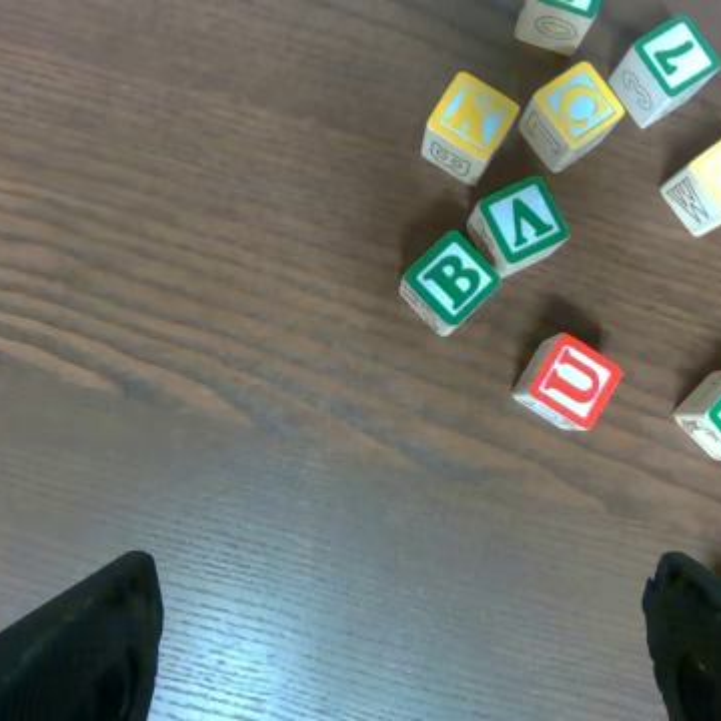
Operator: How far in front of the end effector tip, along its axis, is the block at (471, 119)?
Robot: About 21.9 cm, forward only.
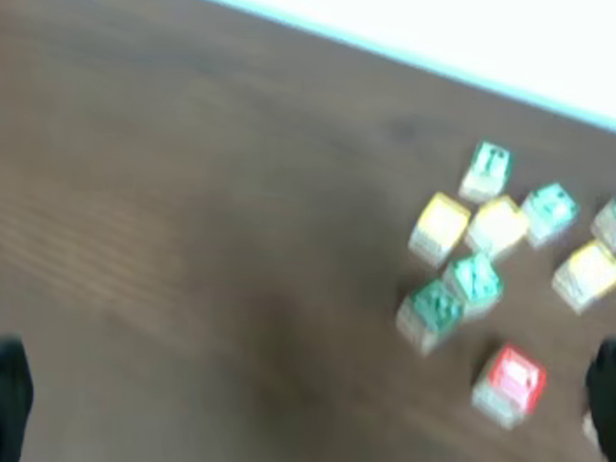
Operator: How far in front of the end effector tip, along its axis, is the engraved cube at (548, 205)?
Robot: About 31.5 cm, forward only.
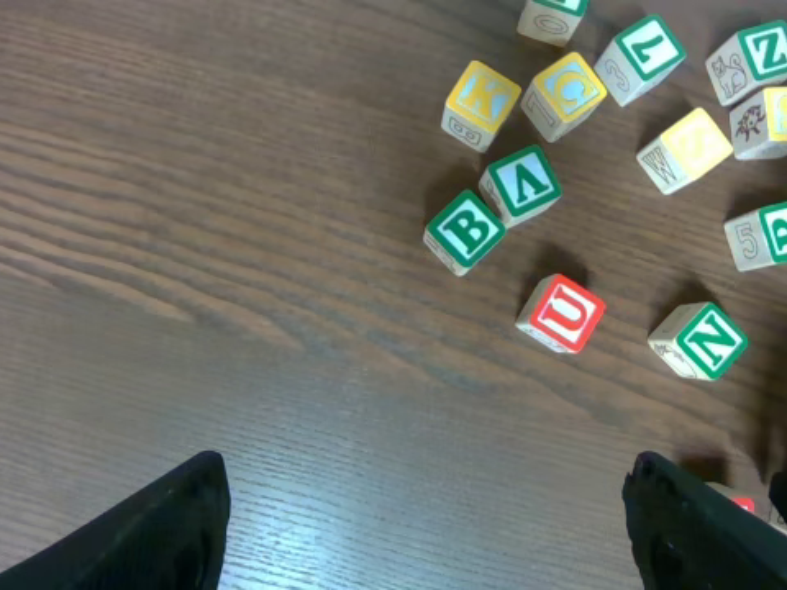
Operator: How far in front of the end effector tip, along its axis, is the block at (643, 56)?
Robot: About 23.7 cm, forward only.
